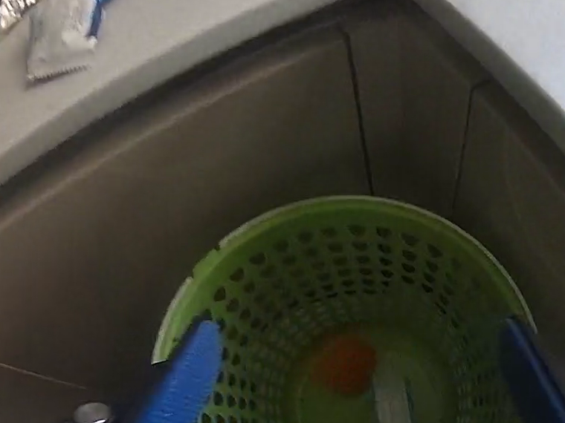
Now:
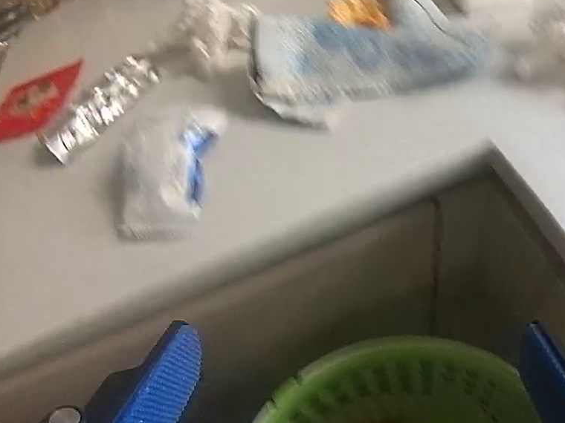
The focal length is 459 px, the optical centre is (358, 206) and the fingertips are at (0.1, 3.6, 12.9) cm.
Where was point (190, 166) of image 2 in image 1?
[92, 9]
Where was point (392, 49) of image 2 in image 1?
out of view
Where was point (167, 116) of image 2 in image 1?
out of view
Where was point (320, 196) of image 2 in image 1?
[211, 12]
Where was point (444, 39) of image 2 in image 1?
out of view
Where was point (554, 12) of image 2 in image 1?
out of view
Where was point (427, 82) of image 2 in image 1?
out of view
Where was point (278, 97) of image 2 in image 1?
out of view
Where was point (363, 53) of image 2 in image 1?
out of view
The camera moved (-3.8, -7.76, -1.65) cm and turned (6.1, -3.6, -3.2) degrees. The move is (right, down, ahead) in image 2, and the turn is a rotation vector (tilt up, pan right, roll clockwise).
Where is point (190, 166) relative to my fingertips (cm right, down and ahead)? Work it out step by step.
Match in image 1: (92, 9)
Lens distortion: too large to triangulate
Estimated depth ≈ 25.8 cm
Right of the camera ≈ -10.0 cm
Down from the camera ≈ -2.3 cm
Offset = (right, down, depth) - fingertips = (-10.0, -2.3, 25.8) - (0.1, 3.6, 12.9) = (-10.1, -5.9, 12.9) cm
Would closing now pinch that exact spot? no
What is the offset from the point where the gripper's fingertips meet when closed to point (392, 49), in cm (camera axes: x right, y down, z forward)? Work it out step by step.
Match in image 1: out of view, so can't triangulate
Estimated depth ≈ 29.3 cm
Right of the camera ≈ 2.2 cm
Down from the camera ≈ -10.5 cm
Offset = (right, down, depth) - fingertips = (2.2, -10.5, 29.3) - (0.1, 3.6, 12.9) = (2.1, -14.1, 16.4) cm
Would closing now pinch that exact spot? no
